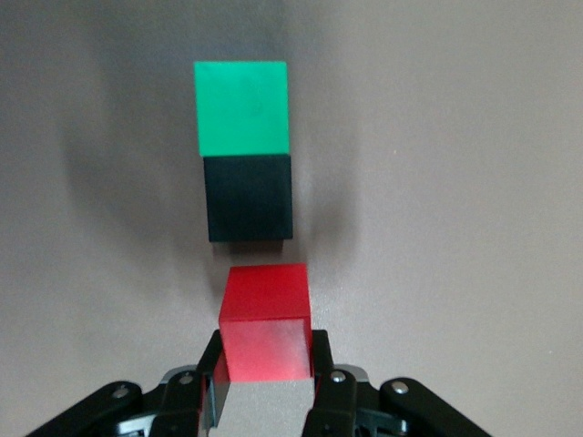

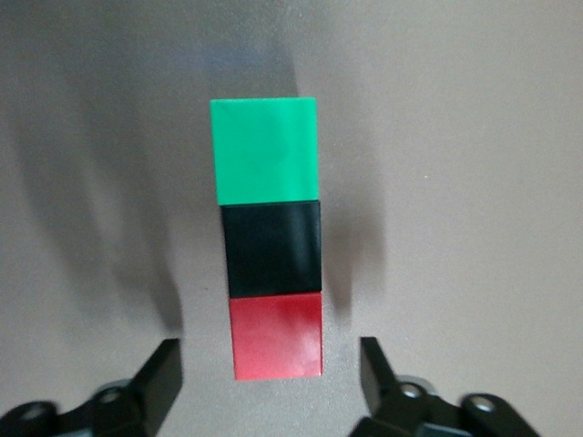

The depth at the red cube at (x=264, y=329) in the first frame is thirteen centimetres.
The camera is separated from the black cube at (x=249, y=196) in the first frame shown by thirteen centimetres.
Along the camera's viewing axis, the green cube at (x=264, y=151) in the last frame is eleven centimetres out.
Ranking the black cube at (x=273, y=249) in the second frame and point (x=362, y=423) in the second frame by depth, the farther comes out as the black cube at (x=273, y=249) in the second frame.
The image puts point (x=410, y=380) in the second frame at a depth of eighteen centimetres.
